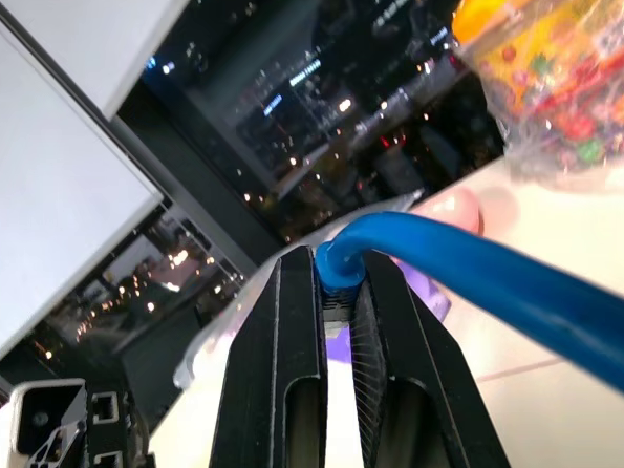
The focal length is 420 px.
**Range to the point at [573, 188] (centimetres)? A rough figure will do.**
41

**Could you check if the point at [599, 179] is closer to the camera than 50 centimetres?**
Yep.

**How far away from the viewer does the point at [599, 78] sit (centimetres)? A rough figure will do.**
38

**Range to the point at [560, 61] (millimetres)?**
379

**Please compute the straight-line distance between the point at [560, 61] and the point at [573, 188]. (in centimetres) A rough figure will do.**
12

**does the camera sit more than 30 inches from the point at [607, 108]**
Nope.

